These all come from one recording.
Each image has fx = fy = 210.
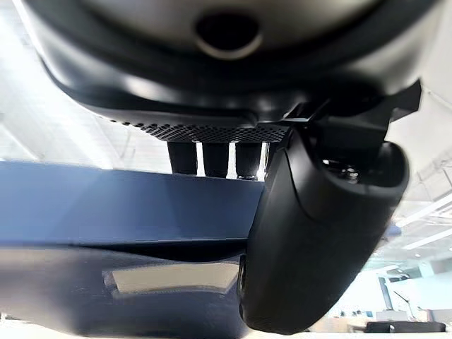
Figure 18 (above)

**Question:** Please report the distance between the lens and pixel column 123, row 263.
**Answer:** ~8.7 centimetres

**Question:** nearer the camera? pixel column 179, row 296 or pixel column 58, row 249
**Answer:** Pixel column 58, row 249

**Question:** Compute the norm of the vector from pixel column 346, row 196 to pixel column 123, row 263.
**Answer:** ~8.5 centimetres

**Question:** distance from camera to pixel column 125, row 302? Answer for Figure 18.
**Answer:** ~11.9 centimetres

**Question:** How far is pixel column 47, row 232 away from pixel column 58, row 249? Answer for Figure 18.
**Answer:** ~0.7 centimetres

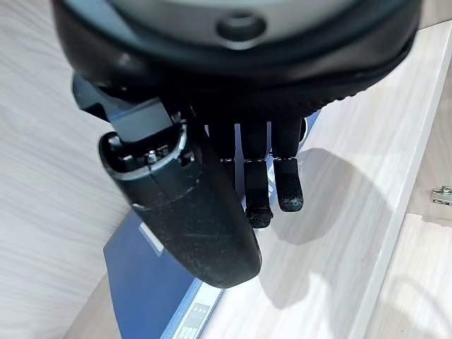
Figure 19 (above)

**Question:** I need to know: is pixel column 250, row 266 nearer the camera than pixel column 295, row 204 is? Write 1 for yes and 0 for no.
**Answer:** 1

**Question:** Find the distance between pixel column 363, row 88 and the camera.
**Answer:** ~6.0 centimetres

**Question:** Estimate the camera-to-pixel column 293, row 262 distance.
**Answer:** ~14.0 centimetres

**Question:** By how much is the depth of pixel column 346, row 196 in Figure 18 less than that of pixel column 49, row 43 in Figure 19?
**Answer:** 19.2 centimetres

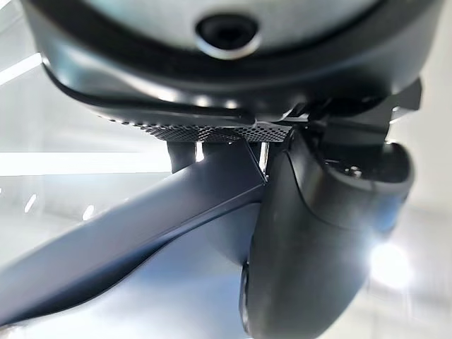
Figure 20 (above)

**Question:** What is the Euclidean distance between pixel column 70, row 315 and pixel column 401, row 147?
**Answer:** ~15.7 centimetres

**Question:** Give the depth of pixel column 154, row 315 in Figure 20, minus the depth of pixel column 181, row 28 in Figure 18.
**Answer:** 6.6 centimetres

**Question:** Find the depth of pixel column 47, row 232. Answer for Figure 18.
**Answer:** ~7.4 centimetres

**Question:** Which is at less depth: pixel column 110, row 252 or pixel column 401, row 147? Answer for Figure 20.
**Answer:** Pixel column 401, row 147

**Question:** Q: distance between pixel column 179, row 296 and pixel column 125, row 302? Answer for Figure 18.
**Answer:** ~3.1 centimetres

